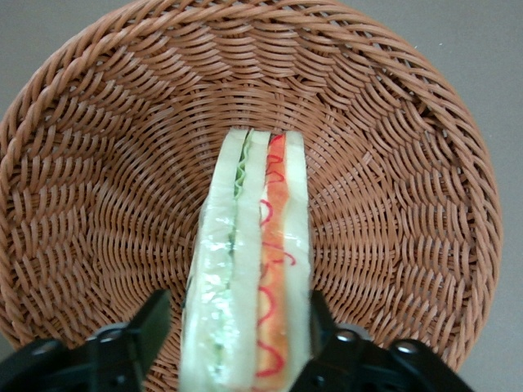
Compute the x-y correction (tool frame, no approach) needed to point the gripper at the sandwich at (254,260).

right: 0.3 inches / up: 1.2 inches

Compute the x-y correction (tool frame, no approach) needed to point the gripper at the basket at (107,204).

left: 3.7 inches / up: 1.6 inches

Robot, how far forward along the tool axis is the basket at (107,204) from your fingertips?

about 2.3 inches

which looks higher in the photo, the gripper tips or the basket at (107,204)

the basket at (107,204)

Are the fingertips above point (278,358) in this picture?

yes

